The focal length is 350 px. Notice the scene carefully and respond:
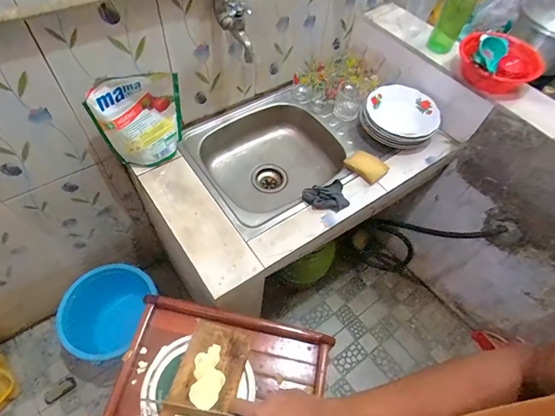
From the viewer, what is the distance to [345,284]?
4.944ft

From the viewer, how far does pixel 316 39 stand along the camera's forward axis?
1056 millimetres

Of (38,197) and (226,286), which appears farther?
(38,197)

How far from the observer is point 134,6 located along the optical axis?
695mm

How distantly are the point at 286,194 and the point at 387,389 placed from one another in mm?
721

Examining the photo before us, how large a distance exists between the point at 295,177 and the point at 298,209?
0.24 m

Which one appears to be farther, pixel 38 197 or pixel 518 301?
pixel 518 301

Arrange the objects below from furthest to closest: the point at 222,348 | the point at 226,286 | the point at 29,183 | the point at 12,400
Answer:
the point at 12,400, the point at 29,183, the point at 226,286, the point at 222,348

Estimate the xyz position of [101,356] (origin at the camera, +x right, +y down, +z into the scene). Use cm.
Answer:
(-52.9, 44.5, 102.5)

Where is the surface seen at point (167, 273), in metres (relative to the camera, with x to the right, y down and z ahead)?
(-0.416, 0.248, 1.308)

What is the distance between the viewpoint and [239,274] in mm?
784

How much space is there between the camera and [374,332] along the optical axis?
141.2cm

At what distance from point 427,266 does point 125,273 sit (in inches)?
44.57

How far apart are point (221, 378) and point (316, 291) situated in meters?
0.97

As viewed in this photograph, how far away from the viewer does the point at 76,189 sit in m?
0.95

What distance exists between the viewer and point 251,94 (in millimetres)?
1061

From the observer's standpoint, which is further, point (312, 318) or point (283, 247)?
point (312, 318)

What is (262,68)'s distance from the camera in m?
1.02

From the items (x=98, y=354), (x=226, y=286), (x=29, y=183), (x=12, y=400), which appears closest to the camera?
(x=226, y=286)

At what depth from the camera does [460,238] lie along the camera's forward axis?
3.901ft

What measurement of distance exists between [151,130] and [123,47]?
0.19 metres

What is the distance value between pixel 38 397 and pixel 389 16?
5.602 feet

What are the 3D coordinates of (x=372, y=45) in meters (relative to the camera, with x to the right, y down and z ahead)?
(0.286, -0.490, 1.084)
